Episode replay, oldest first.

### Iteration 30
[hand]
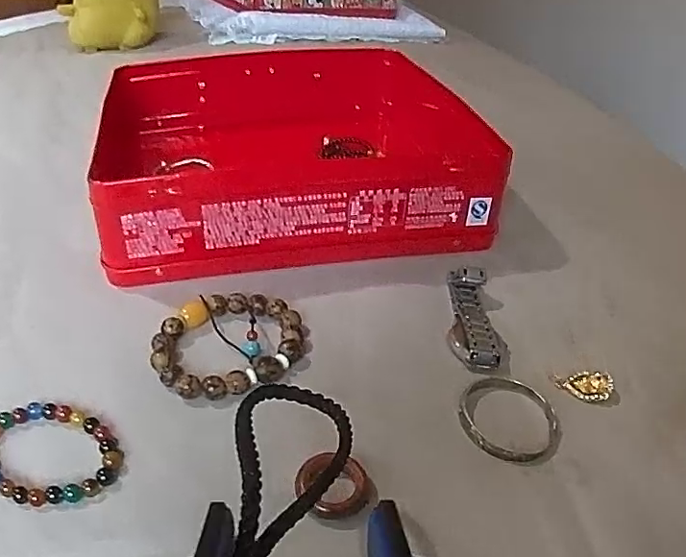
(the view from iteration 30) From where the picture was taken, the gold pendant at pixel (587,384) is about 28.3 cm away.

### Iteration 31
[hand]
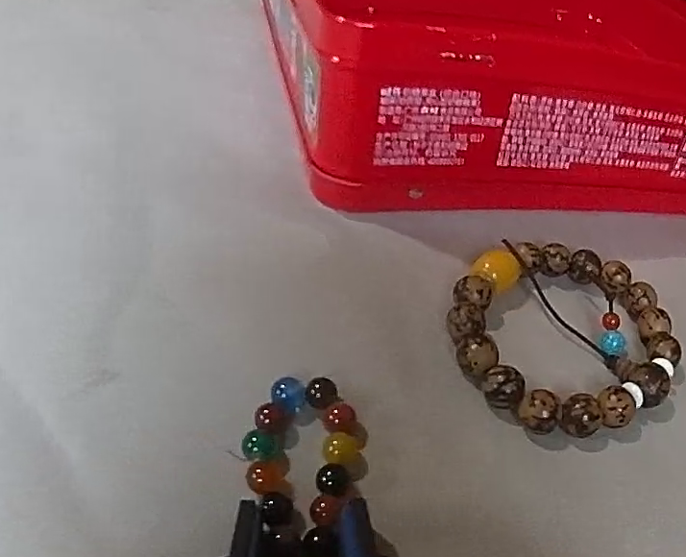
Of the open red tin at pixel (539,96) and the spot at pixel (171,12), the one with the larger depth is the spot at pixel (171,12).
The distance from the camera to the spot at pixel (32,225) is 18.6 cm.
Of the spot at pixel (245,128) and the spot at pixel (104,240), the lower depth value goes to the spot at pixel (104,240).
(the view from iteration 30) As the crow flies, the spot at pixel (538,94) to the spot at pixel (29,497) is 68.2 cm.

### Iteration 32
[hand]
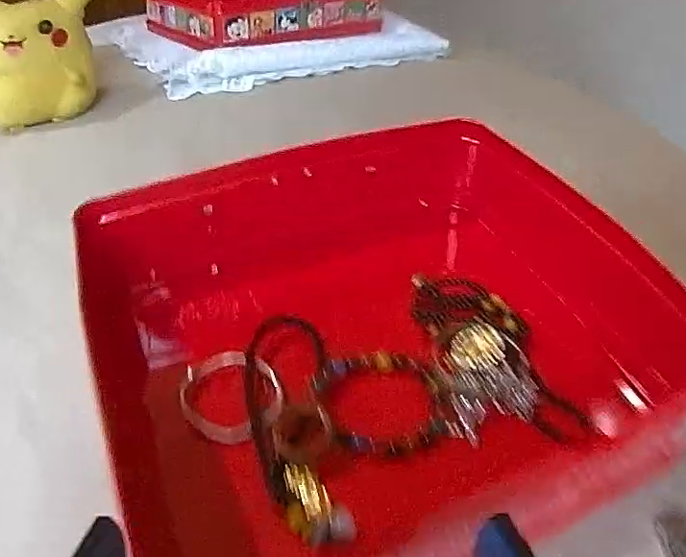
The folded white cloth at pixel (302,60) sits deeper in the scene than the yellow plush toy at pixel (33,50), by 13.8 cm.

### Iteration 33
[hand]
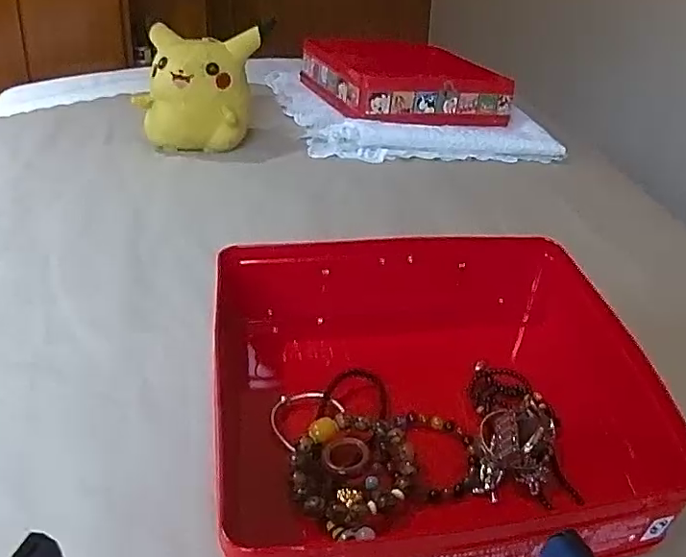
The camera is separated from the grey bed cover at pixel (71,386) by 36.1 cm.
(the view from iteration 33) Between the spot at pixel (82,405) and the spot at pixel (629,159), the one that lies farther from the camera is the spot at pixel (629,159).
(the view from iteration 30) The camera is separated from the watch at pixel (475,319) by 31.3 cm.
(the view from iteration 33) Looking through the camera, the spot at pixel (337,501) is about 30.3 cm away.
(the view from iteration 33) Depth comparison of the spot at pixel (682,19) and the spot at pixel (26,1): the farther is the spot at pixel (26,1).
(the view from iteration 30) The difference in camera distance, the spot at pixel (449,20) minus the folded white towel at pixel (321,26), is 117.5 cm.
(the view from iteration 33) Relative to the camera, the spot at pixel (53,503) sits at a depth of 28.5 cm.
